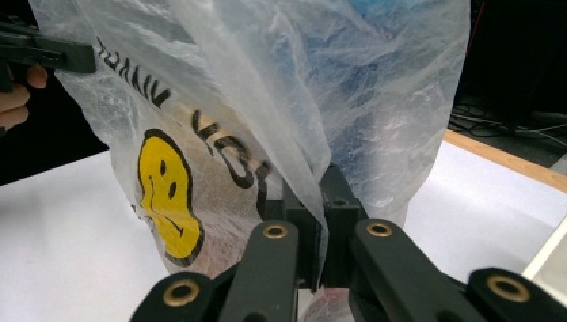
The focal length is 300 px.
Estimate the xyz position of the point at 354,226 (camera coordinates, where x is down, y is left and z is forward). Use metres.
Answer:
(0.017, -0.018, 0.076)

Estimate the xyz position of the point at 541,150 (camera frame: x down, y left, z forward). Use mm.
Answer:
(-53, -1269, 1439)

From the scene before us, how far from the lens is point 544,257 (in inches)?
6.57

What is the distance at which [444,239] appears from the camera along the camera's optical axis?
27.7 centimetres

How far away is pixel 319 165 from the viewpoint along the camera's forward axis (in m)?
0.108

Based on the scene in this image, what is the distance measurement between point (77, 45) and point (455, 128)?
5.869ft

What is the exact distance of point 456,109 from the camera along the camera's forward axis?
1798 millimetres

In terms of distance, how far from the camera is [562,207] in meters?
0.303

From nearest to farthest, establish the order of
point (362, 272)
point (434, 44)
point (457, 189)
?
1. point (362, 272)
2. point (434, 44)
3. point (457, 189)

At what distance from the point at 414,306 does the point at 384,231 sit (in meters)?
0.023

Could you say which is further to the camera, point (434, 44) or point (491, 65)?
point (491, 65)

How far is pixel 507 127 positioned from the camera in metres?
1.526

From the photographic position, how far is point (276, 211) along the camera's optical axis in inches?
3.39

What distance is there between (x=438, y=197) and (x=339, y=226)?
0.951 feet

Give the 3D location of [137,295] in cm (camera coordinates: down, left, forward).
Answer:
(11.3, 12.3, 24.6)

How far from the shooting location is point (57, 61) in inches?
9.51

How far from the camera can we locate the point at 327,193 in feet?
0.276

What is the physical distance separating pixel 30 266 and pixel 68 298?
6.2 cm

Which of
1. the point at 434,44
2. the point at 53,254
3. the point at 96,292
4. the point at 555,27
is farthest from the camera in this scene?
the point at 555,27

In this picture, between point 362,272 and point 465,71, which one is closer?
point 362,272

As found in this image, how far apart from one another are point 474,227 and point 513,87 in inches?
61.25

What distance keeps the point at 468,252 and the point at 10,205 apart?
488 mm

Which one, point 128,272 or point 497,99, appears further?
point 497,99
